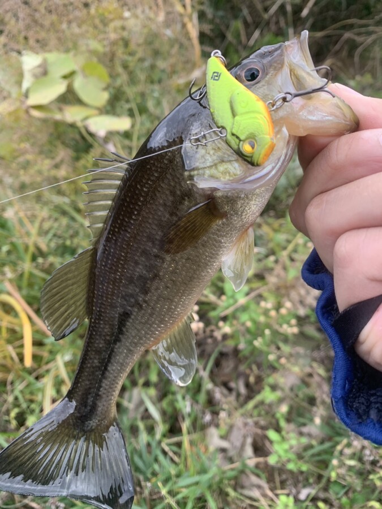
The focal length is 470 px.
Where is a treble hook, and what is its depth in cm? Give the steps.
Location: (301, 93)
Opposite edges: (268, 107), (331, 77)
Span in the image = √((331 − 268)² + (107 − 77)²) = 70 px
Physical span ≈ 3.3 cm
Distance from the camera = focal length × physical span / span in the image = 470 × 3.3 / 70 = 22.2 cm
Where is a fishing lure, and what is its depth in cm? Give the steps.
Location: (239, 112)
Opposite edges: (208, 59), (265, 161)
Span in the image = √((265 − 208)² + (161 − 59)²) = 117 px
Physical span ≈ 5.6 cm
Distance from the camera = focal length × physical span / span in the image = 470 × 5.6 / 117 = 22.5 cm
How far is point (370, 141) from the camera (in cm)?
22.0
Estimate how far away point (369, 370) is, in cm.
25.4
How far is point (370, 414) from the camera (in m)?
0.247
